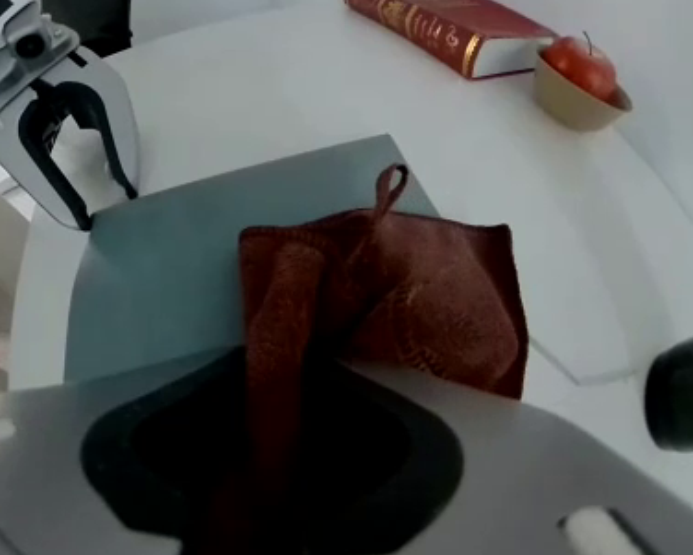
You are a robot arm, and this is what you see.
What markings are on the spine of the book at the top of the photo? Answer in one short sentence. The spine has gold-coloured lettering and decoration.
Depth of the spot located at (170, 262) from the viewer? The spot located at (170, 262) sits about 134 mm away.
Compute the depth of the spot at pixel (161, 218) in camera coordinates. 143 mm.
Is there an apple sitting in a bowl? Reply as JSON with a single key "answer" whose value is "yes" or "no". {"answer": "yes"}
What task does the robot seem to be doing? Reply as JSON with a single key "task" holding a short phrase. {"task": "handling a cloth, perhaps folding or moving it"}
